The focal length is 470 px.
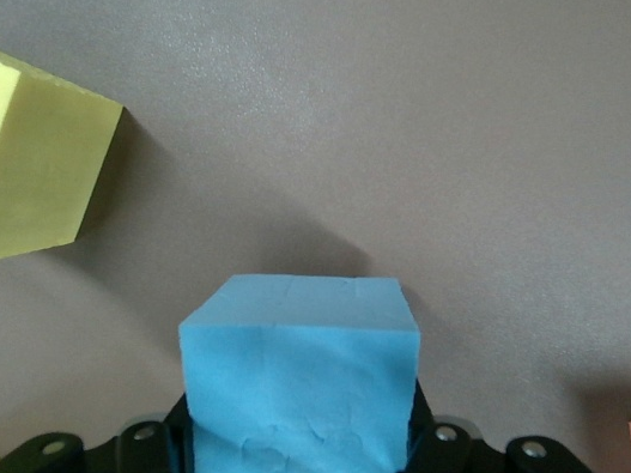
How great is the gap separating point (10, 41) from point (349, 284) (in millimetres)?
169

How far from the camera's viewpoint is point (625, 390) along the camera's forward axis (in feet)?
0.621

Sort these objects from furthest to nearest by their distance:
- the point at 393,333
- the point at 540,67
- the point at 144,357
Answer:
the point at 144,357 > the point at 540,67 > the point at 393,333

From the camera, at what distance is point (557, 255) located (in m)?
0.185

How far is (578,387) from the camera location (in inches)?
7.50

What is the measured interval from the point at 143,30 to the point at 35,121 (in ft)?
0.210

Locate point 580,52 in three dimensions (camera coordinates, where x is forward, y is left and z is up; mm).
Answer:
(174, -103, 72)

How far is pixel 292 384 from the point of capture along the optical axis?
0.118 metres

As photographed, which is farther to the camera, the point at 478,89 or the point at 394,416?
the point at 478,89

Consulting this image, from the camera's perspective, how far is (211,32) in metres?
0.185

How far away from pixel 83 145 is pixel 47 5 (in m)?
0.064

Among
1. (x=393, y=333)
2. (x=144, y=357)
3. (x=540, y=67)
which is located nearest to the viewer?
(x=393, y=333)

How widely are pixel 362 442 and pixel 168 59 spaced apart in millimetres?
158

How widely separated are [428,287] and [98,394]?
0.150m

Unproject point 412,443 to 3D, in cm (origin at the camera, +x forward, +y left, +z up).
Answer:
(12.1, -2.6, -5.4)

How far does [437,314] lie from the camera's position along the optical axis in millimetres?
191

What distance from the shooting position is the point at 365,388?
0.383ft

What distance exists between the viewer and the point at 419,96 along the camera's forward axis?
0.181 m

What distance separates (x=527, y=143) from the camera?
0.591ft

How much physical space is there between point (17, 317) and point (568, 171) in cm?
24.0

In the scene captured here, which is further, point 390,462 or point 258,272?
point 258,272

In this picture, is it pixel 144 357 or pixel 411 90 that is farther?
pixel 144 357

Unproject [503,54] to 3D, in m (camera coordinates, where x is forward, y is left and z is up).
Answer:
(0.177, -0.074, 0.071)
